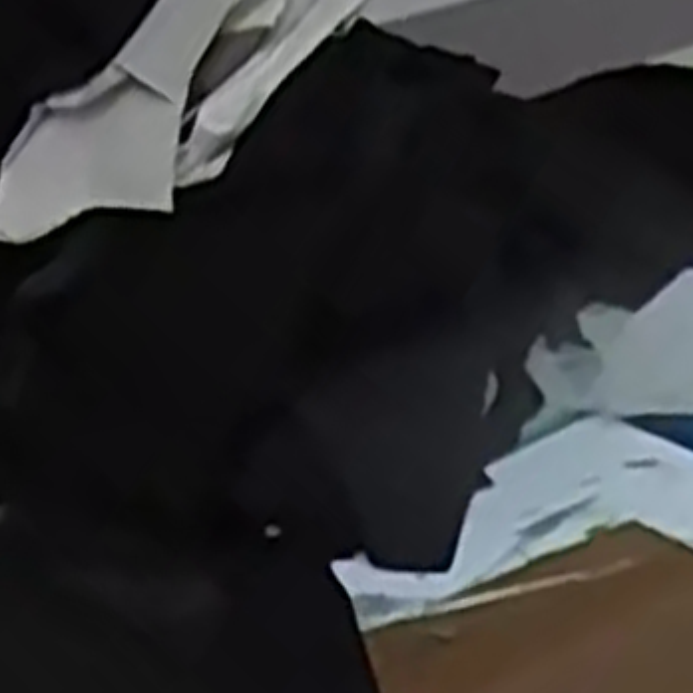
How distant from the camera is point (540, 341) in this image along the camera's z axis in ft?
2.409

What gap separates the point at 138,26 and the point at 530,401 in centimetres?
26.0

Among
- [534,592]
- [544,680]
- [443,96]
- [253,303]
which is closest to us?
[544,680]

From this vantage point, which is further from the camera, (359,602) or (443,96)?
(443,96)

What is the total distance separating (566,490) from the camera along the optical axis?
0.632m

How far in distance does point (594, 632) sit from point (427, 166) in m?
0.246

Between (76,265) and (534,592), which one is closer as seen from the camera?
(534,592)

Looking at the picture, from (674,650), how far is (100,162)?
34.5 cm

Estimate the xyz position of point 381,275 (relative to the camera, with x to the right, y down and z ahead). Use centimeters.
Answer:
(1.5, -3.1, 65.7)

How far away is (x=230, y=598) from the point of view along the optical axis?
57.1 cm

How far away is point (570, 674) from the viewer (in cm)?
51.7

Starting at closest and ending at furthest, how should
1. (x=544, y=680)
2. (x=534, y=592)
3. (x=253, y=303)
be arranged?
1. (x=544, y=680)
2. (x=534, y=592)
3. (x=253, y=303)

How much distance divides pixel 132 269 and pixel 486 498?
18.6cm

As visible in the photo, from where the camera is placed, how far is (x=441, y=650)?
542 millimetres

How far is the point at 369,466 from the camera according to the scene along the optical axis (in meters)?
0.614

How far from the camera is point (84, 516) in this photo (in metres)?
0.608

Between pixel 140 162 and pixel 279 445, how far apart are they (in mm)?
153

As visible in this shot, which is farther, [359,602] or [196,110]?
[196,110]

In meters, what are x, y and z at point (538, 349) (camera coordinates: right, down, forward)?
(0.093, 0.001, 0.731)

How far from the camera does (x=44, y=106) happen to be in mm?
705

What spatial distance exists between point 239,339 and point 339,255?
0.206ft

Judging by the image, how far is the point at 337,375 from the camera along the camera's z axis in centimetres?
62.0

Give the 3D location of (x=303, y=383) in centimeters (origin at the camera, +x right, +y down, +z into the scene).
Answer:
(-1.8, 1.5, 61.5)
